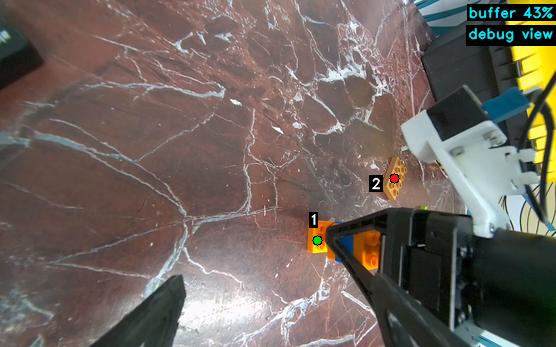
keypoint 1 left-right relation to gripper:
Right.
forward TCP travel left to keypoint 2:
209 millimeters.
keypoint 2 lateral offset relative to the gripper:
Right: 187 millimeters.
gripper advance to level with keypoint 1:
93 millimeters.
